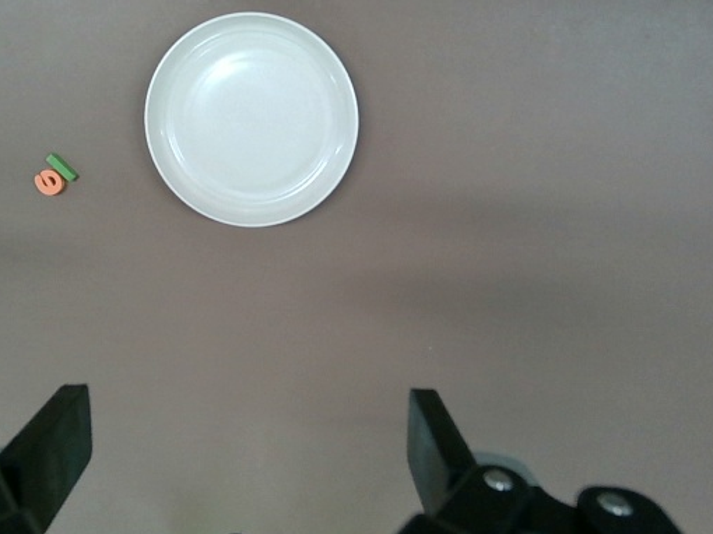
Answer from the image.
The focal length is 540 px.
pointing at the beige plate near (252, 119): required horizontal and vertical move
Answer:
2.2 centimetres to the left and 9.8 centimetres up should do it.
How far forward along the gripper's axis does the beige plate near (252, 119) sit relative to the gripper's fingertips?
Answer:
37.3 centimetres or so.
